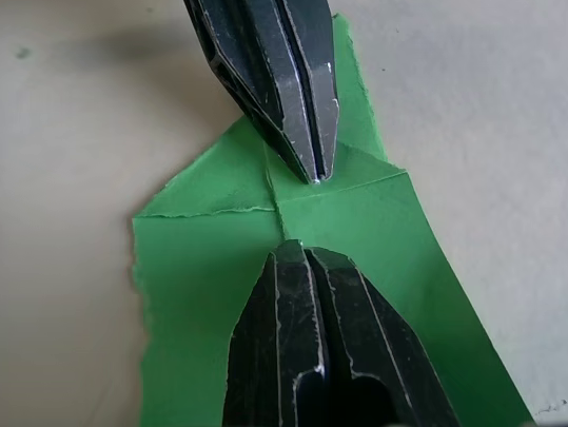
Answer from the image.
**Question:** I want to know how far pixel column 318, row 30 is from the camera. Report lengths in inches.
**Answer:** The camera is 4.1 in from pixel column 318, row 30.

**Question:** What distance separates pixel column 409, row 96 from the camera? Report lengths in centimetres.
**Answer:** Its depth is about 13.2 cm.

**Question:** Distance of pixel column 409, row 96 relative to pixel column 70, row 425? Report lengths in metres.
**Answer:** Around 0.127 m, point to point.

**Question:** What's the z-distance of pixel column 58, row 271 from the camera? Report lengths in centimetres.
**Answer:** Roughly 9.6 cm.

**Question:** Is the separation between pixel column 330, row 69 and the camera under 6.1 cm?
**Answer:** no

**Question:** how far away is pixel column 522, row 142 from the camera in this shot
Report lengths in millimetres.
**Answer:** Close to 130 mm.

